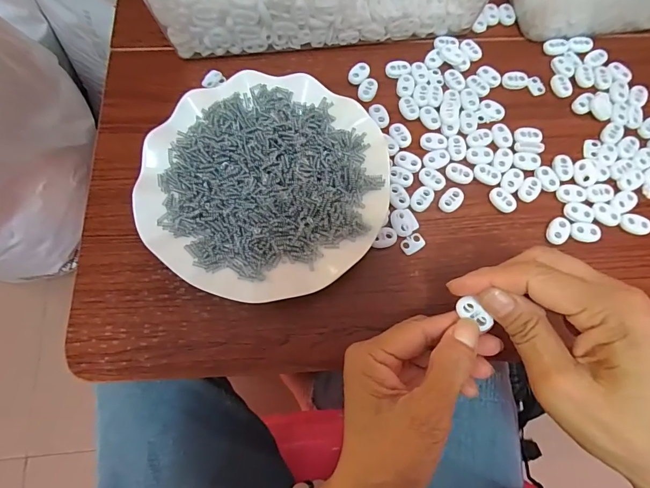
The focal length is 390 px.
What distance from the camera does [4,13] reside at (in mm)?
610

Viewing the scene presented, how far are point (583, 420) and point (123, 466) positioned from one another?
376mm

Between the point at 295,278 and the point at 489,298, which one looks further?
the point at 295,278

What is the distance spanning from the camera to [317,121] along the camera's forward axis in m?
0.31

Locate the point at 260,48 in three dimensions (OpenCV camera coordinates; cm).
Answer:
(-5.9, -17.6, 34.8)

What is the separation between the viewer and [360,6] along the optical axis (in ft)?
1.07

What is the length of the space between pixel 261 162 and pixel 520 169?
0.692ft

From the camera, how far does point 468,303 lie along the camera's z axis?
0.23 metres

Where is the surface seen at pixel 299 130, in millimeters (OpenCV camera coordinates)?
(-21, -90, 307)

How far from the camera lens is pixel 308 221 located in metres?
0.29

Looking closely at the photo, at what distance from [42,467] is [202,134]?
2.658 ft

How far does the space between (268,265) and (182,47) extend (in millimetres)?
214

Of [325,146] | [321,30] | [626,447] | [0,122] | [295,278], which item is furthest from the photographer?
[0,122]

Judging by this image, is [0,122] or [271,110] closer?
[271,110]

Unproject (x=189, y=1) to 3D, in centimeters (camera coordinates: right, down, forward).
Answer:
(-10.3, -18.4, 29.4)

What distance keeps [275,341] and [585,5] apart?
399mm

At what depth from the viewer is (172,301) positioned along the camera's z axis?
11.47 inches

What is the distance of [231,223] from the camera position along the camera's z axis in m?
0.29

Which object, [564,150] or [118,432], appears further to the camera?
[118,432]

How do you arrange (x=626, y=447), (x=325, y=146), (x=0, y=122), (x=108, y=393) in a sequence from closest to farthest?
(x=626, y=447) < (x=325, y=146) < (x=108, y=393) < (x=0, y=122)

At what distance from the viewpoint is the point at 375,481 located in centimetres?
20.0

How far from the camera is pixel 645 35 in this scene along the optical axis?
14.35 inches

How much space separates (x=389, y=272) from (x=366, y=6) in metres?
0.23
